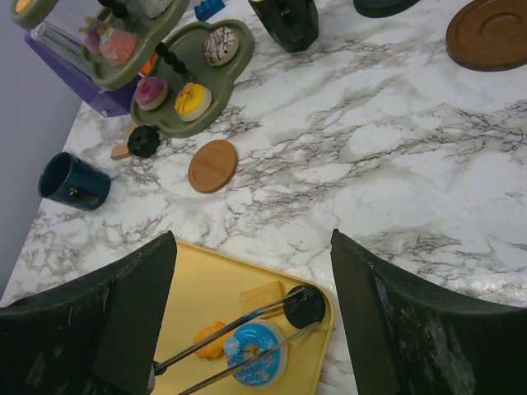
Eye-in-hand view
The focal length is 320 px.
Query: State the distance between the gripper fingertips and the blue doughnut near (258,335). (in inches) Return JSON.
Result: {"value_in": 9.0}
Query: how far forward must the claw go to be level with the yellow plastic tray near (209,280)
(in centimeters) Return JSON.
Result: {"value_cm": 11.4}
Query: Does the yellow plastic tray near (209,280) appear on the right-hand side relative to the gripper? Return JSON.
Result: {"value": false}
